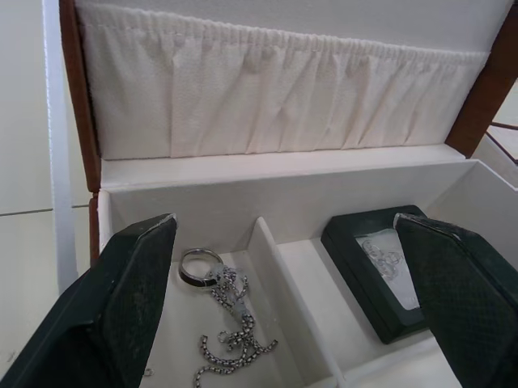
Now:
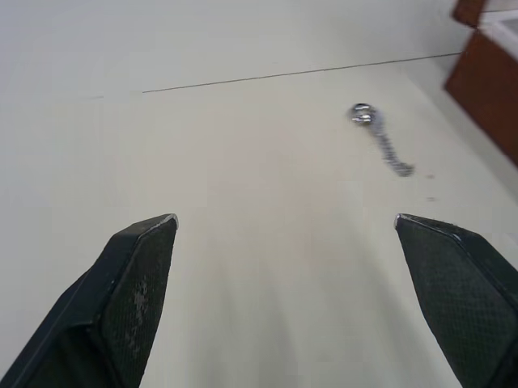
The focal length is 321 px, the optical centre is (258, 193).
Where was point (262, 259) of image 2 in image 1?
out of view
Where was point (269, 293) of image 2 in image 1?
out of view
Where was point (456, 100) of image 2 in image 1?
hidden
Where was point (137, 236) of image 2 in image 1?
on the gripper
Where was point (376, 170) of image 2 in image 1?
out of view
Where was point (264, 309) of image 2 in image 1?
out of view
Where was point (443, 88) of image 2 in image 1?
hidden
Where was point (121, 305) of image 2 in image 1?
on the gripper
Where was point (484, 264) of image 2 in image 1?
on the gripper
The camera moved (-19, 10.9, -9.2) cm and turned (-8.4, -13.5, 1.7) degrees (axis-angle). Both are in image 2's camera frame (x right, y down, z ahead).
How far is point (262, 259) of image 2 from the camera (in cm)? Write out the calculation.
Match in image 1: out of view, so can't triangulate
Estimated depth: about 17.4 cm
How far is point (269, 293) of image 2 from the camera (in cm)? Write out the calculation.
Match in image 1: out of view, so can't triangulate
Estimated depth: about 16.3 cm
